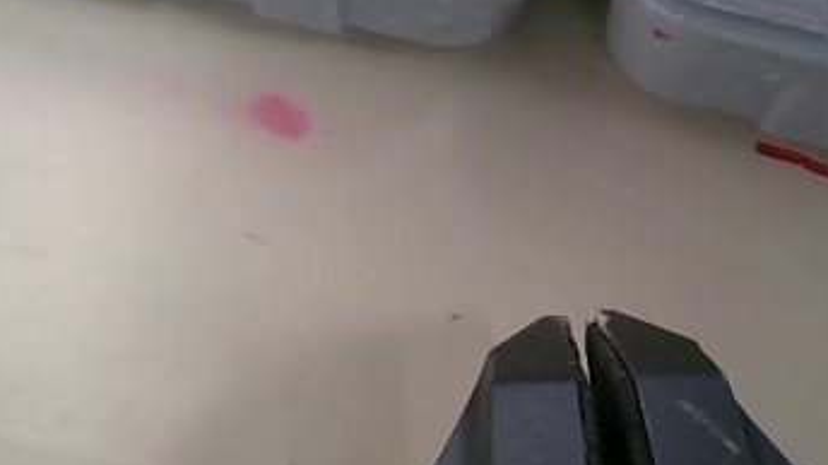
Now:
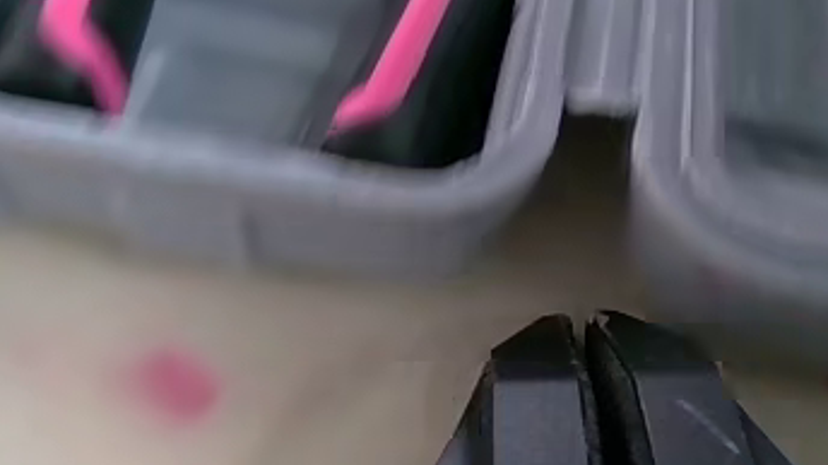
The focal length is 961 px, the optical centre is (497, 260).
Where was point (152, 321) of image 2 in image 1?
[263, 73]
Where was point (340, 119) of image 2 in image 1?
out of view
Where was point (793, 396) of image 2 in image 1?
[728, 147]
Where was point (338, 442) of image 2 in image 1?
[396, 154]
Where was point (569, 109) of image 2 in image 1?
out of view
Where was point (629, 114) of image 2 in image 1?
out of view
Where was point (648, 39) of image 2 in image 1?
out of view
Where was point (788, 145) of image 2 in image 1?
out of view
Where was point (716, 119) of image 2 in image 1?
out of view
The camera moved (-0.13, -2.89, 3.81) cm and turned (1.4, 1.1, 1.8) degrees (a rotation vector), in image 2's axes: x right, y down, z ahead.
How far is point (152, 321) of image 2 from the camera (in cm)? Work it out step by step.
Match in image 1: (263, 73)
Lens distortion: small
Without the rotation = (263, 73) rotated by (-1.4, -1.1, -1.8) degrees = (239, 104)
Shift in y = 104 - 321 = -217 px
Pixels from centre = 104 - 260 = -156 px
Depth = (focal length * move down - pixels from centre * move ahead) / shift = (961 * (-2.89) - (-156) * 3.81) / (-217) = (-2777.29 - (-594.36)) / (-217) = -2182.93 / (-217) = 10.1 cm
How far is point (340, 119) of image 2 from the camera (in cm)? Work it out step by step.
Match in image 1: out of view, so can't triangulate
Estimated depth ~ 9.5 cm
